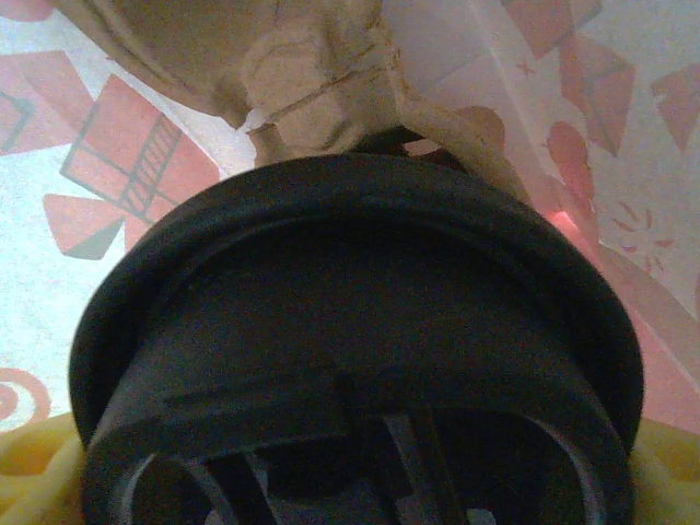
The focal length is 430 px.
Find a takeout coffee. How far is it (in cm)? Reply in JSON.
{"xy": [350, 316], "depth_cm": 5.5}
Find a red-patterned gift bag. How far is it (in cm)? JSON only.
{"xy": [88, 163], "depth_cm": 18.3}
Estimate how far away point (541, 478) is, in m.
0.064
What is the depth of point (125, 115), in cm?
17.0
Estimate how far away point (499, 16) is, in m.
0.140
